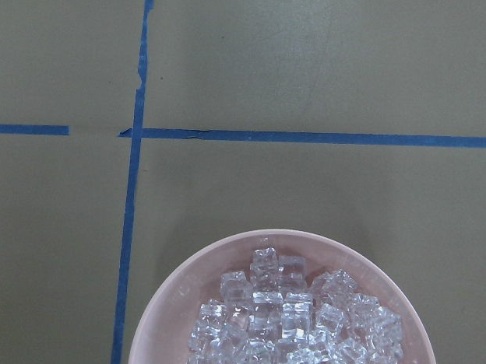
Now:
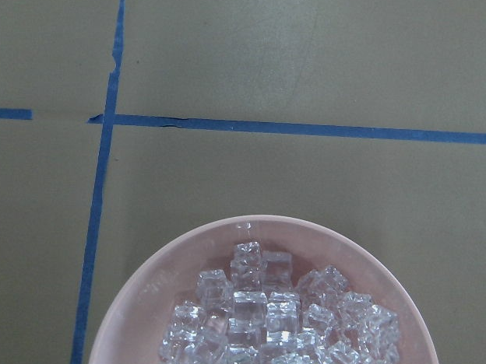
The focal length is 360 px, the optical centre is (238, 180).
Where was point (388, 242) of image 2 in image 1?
[399, 244]
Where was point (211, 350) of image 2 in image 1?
[234, 344]
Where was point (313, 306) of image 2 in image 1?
[325, 305]
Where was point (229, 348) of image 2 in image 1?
[249, 342]
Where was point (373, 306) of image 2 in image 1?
[379, 308]
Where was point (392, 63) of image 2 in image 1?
[405, 70]
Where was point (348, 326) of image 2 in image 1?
[357, 324]
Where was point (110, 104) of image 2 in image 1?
[137, 119]
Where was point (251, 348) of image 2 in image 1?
[269, 342]
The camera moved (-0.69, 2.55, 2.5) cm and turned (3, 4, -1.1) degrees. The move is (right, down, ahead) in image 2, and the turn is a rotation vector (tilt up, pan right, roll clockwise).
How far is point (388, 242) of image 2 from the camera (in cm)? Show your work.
Same point in image 1: (399, 244)
Lens distortion: small
Corrected for the turn = (399, 244) rotated by (-3, -4, 1.1) degrees = (370, 264)
Shift in y = 264 - 242 = 22 px
Pixels from centre = 264 - 180 = 84 px
Depth = (focal length × move down - pixels from centre × move ahead) / shift = (360 × 2.55 - 84 × 2.5) / 22 = (918 - 210) / 22 = 708 / 22 = 32.2 cm
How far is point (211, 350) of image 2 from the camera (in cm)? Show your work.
Same point in image 1: (234, 344)
Lens distortion: small
Corrected for the turn = (234, 344) rotated by (-3, -4, 1.1) degrees = (205, 368)
Shift in y = 368 - 350 = 18 px
Pixels from centre = 368 - 180 = 188 px
Depth = (focal length × move down - pixels from centre × move ahead) / shift = (360 × 2.55 - 188 × 2.5) / 18 = (918 - 470) / 18 = 448 / 18 = 24.9 cm
